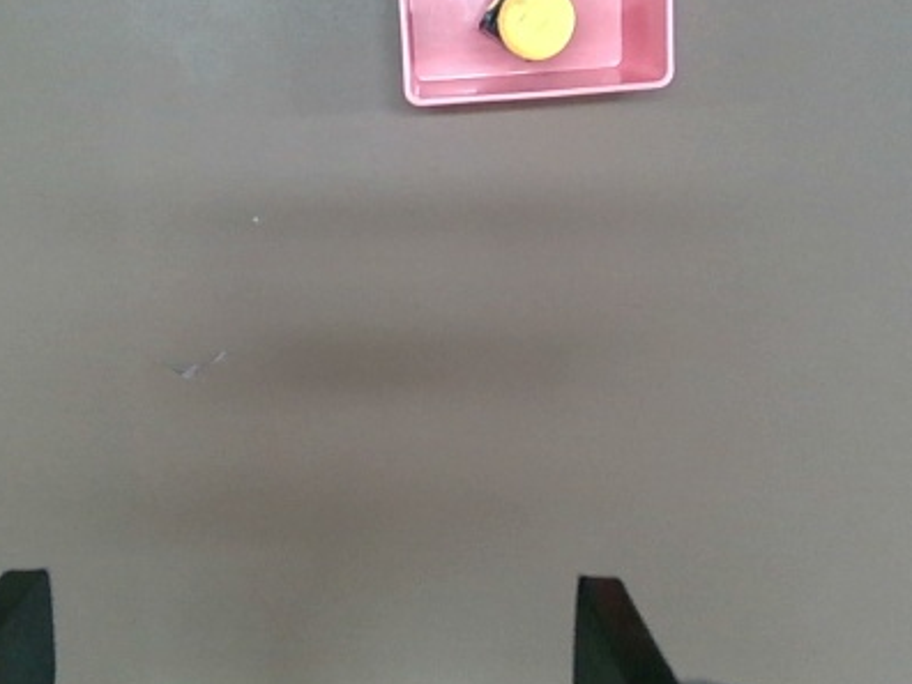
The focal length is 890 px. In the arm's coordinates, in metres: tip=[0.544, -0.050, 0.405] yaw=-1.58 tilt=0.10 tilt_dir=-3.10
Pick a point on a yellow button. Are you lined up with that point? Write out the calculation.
Yellow button: pixel (537, 17)
Spot straight below the gripper: (353, 229)
Gap right in the picture ≈ 0.097 m
Gap up in the picture ≈ 0.123 m
Picture right, in the arm's axes = (cos(yaw), sin(yaw)) = (cos(-1.58), sin(-1.58)) = (-0.009, -1.000)
Picture up, in the arm's axes = (-sin(yaw), cos(yaw)) = (1.000, -0.009)
Move = gap right × picture right + gap up × picture up = 0.097 × (-0.009, -1.000) + 0.123 × (1.000, -0.009) = (0.122, -0.098) m
Target = tip + move = (0.544, -0.050) + (0.122, -0.098) = (0.666, -0.148) m
Distance to move = √(0.122² + (-0.098)²) = 0.156 m
Lined up (within 0.02 m)? 0.156 ≥ 0.02, so no
